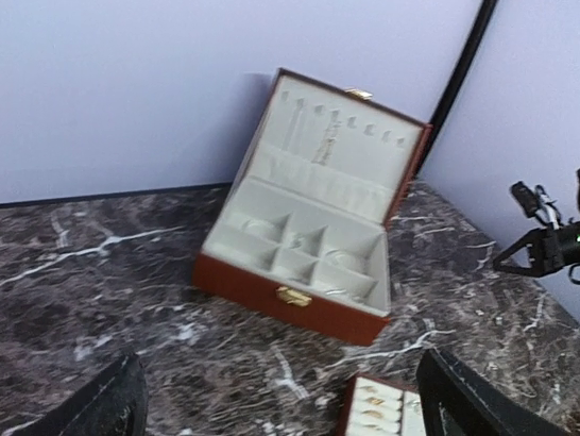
In the robot's view, is the box lid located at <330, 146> wider than 2.6 inches? Answer in JSON. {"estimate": true}
Which way does the jewelry box located at <330, 281> have to go in the picture to reach the box lid? Up or down? Answer in JSON. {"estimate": "up"}
